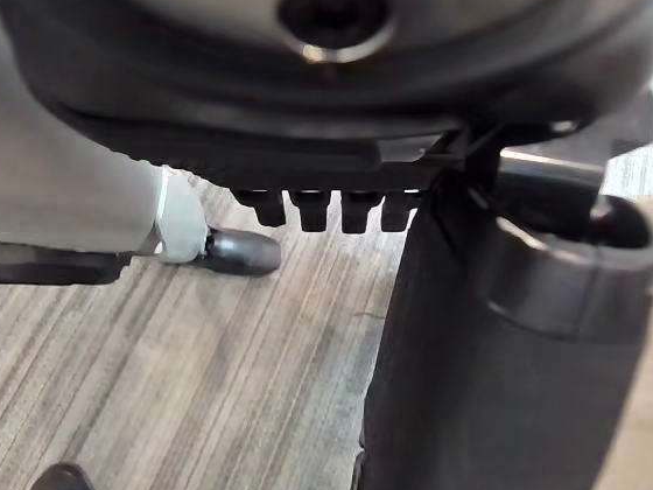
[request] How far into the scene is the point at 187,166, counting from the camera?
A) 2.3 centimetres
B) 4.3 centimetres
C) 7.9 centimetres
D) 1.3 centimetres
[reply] C
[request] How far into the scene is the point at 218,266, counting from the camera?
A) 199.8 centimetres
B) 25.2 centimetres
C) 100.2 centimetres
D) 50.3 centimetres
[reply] D
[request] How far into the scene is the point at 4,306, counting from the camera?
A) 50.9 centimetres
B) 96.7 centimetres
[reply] A
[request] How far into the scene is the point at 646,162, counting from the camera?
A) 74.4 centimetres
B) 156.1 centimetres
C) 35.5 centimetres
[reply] A
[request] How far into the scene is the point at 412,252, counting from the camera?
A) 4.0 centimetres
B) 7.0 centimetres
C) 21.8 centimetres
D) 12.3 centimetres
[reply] B
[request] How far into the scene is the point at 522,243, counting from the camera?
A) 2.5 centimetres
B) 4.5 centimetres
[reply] B
